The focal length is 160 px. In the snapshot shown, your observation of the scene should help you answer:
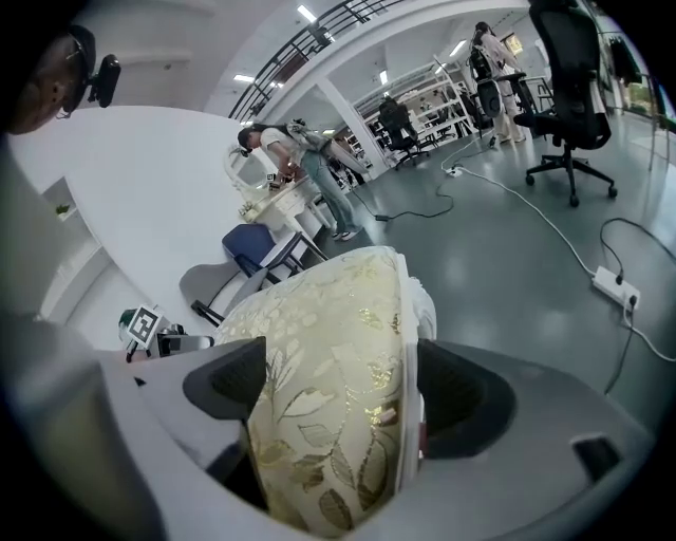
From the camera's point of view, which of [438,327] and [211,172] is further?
[211,172]

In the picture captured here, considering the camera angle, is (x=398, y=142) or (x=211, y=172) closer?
(x=211, y=172)

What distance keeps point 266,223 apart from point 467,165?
2.24 m

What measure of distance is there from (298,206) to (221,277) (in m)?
0.88

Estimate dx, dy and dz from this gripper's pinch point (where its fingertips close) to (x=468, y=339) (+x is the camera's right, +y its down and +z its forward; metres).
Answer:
(0.480, 0.220, 0.361)

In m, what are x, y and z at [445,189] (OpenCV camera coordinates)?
(0.989, -0.724, 1.272)

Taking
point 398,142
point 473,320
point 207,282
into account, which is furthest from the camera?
point 398,142

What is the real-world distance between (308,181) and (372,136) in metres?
2.49

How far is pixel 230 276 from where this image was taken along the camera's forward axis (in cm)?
106.5

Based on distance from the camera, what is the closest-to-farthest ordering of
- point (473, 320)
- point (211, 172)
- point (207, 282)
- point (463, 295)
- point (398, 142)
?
point (473, 320)
point (463, 295)
point (207, 282)
point (211, 172)
point (398, 142)

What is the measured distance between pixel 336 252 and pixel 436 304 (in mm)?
1139

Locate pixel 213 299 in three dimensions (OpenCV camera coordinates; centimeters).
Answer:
(-90.7, 24.0, 95.6)

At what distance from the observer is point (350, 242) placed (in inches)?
63.48

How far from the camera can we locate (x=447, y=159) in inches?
69.77

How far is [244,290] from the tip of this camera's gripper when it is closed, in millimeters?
1061

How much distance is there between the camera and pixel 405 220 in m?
1.31

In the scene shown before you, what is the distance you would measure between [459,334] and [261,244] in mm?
1475

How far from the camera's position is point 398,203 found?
1.63 metres

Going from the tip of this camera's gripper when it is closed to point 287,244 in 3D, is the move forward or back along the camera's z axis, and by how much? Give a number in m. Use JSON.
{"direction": "forward", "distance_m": 1.024}

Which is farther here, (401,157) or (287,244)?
(401,157)

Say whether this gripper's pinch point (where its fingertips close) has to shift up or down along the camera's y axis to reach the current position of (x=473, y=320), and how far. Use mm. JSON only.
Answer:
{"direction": "down", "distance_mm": 161}

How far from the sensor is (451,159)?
5.564ft

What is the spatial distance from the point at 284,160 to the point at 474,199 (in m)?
1.54

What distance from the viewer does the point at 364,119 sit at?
2.73m

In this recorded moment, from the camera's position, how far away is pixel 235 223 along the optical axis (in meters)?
1.28

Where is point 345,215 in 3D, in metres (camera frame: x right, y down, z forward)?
(0.052, -0.510, 1.552)

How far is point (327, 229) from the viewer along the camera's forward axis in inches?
93.13
